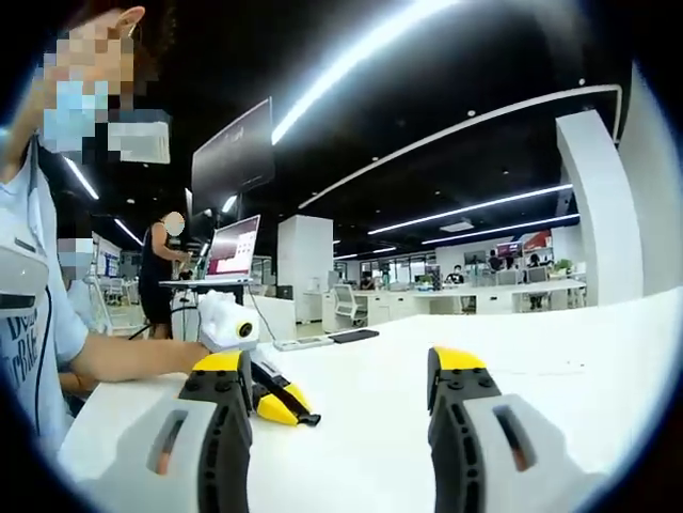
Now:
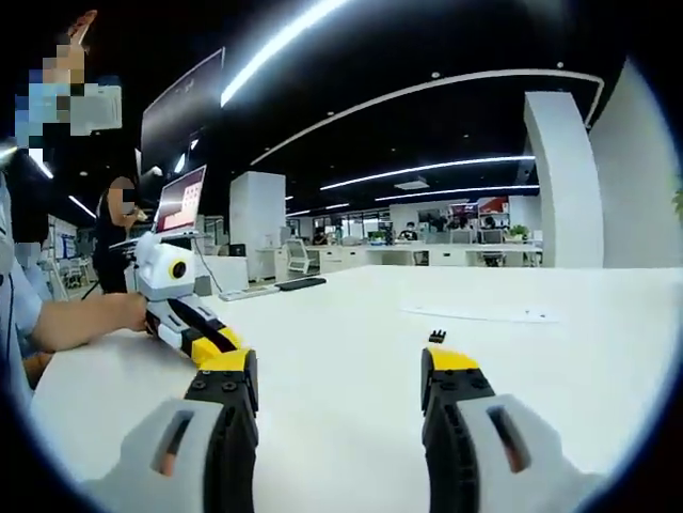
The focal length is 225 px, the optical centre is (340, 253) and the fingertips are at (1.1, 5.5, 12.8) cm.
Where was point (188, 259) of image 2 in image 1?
[254, 320]
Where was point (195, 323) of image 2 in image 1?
[261, 379]
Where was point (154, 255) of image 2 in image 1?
[219, 314]
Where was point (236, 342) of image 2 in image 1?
[300, 398]
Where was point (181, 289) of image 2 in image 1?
[246, 345]
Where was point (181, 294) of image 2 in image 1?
[245, 349]
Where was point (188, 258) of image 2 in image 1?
[254, 319]
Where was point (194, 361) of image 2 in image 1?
[260, 415]
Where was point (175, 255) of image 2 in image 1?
[242, 316]
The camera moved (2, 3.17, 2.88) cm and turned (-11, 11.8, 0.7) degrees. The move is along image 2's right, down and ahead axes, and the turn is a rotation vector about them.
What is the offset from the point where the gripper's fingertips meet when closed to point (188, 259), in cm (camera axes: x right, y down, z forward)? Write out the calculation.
In image 1: (254, 320)
Lens distortion: too large to triangulate
Depth by eye ≈ 23.1 cm
Right of the camera ≈ -18.7 cm
Down from the camera ≈ 0.7 cm
From the fingertips = (right, down, depth) - fingertips = (-18.7, 0.7, 23.1) - (1.1, 5.5, 12.8) = (-19.8, -4.8, 10.3) cm
If I closed now, would that point be between the fingertips? no
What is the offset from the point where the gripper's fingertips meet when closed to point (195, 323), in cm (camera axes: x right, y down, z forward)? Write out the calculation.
In image 1: (261, 379)
Lens distortion: too large to triangulate
Depth by eye ≈ 22.3 cm
Right of the camera ≈ -17.6 cm
Down from the camera ≈ 8.5 cm
From the fingertips = (right, down, depth) - fingertips = (-17.6, 8.5, 22.3) - (1.1, 5.5, 12.8) = (-18.7, 3.0, 9.5) cm
If I closed now, would that point be between the fingertips? no
